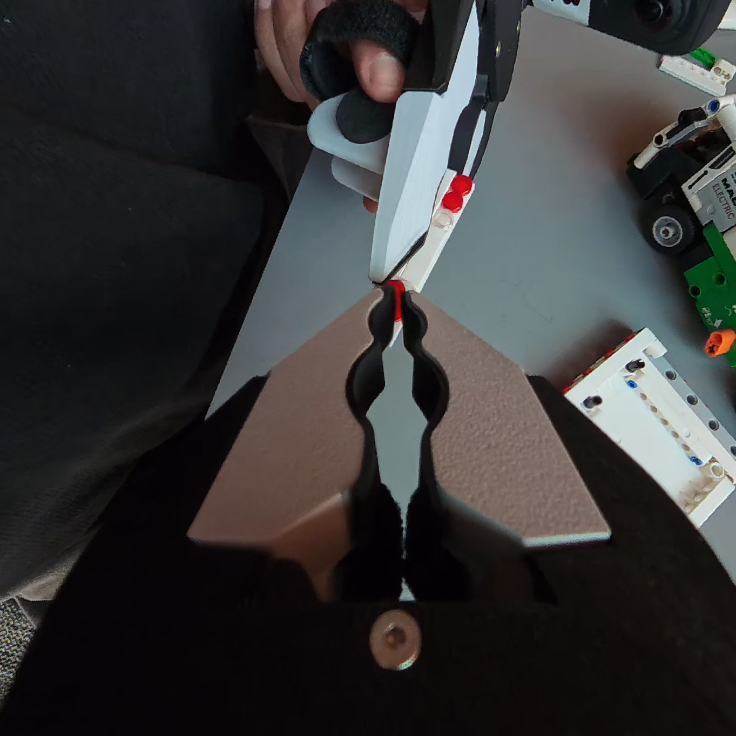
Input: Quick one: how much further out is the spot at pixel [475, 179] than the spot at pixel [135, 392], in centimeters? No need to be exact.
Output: 5 cm
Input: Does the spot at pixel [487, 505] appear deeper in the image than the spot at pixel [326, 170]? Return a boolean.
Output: False
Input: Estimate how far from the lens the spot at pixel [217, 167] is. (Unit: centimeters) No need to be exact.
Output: 21 cm
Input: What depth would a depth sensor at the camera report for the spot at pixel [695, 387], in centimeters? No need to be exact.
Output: 22 cm
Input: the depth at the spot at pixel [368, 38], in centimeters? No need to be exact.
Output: 14 cm
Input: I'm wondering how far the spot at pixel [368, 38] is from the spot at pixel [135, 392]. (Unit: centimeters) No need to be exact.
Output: 17 cm
